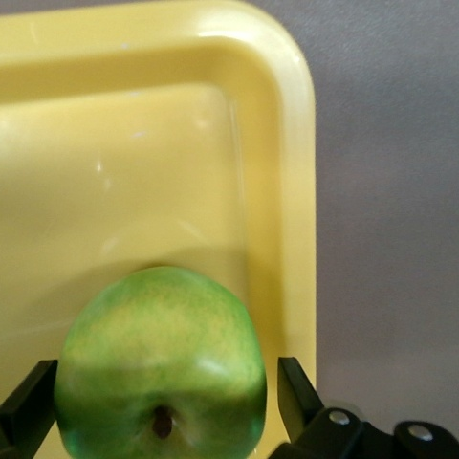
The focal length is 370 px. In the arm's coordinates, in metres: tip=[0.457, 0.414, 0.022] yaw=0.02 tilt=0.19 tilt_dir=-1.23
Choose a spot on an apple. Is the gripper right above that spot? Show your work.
Apple: pixel (160, 378)
Where the gripper would land: (169, 365)
Gap right in the image: about -0.001 m
Gap up in the image: about 0.029 m (measured in the arm's xy plane; from this camera angle, the point appears below the landing spot)
Image right, in the arm's axes = (cos(yaw), sin(yaw)) = (cos(0.02), sin(0.02)) = (1.000, 0.020)
Image up, in the arm's axes = (-sin(yaw), cos(yaw)) = (-0.020, 1.000)
Move = gap right * image right + gap up * image up = -0.001 * (1.000, 0.020) + 0.029 * (-0.020, 1.000) = (-0.002, 0.029) m
Target = tip + move = (0.457, 0.414) + (-0.002, 0.029) = (0.455, 0.443) m
Distance to move = sqrt((-0.002)^2 + 0.029^2) = 0.029 m
Lined up (within 0.02 m)? 0.029 >= 0.02, so no
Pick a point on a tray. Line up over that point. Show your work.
Tray: pixel (73, 148)
Where the gripper would land: (169, 365)
Gap right in the image: about -0.036 m
Gap up in the image: about 0.094 m
Image right, in the arm's axes = (cos(yaw), sin(yaw)) = (cos(0.02), sin(0.02)) = (1.000, 0.020)
Image up, in the arm's axes = (-sin(yaw), cos(yaw)) = (-0.020, 1.000)
Move = gap right * image right + gap up * image up = -0.036 * (1.000, 0.020) + 0.094 * (-0.020, 1.000) = (-0.038, 0.093) m
Target = tip + move = (0.457, 0.414) + (-0.038, 0.093) = (0.419, 0.507) m
Distance to move = sqrt((-0.038)^2 + 0.093^2) = 0.100 m
Lined up to begin with (within 0.02 m)? 0.100 >= 0.02, so no
